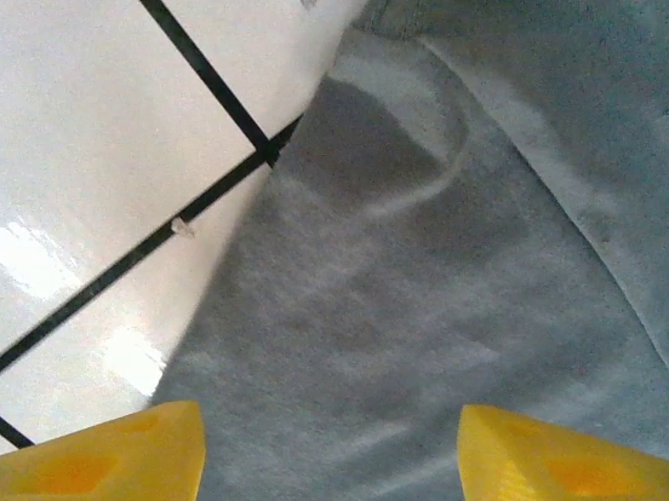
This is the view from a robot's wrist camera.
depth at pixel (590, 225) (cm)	14
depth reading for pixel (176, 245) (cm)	12
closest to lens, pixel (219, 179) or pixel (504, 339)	pixel (219, 179)
